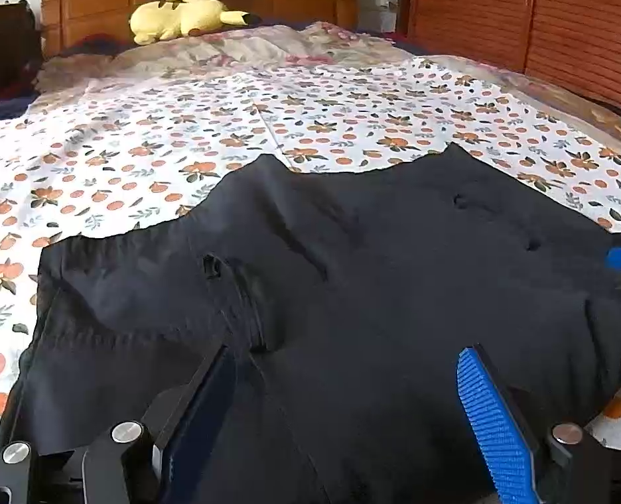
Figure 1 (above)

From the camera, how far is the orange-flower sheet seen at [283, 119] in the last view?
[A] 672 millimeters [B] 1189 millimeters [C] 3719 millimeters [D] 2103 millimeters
[A]
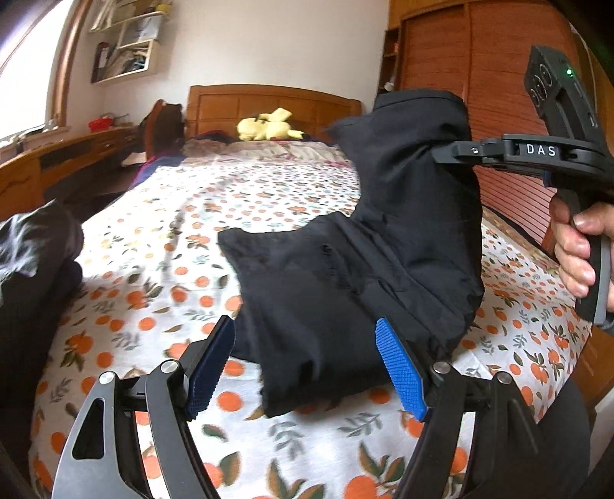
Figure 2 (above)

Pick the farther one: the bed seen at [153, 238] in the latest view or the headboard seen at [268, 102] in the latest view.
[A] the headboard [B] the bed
[A]
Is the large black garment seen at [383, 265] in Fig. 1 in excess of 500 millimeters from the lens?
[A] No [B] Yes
[A]
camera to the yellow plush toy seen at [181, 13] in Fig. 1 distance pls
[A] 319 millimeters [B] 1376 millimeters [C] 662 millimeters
[B]
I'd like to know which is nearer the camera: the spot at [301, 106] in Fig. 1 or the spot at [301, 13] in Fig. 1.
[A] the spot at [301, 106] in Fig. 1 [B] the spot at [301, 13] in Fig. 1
[A]
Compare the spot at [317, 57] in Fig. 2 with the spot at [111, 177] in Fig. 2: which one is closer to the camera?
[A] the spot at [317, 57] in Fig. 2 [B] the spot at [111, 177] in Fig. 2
[B]
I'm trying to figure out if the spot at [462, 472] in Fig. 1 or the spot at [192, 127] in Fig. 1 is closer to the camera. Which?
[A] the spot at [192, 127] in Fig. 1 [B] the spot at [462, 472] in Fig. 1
[B]
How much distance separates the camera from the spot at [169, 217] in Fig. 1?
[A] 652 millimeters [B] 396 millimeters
[B]
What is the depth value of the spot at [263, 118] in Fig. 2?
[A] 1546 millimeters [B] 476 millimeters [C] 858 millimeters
[A]
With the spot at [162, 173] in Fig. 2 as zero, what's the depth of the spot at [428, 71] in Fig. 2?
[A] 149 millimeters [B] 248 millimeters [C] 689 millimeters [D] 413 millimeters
[B]
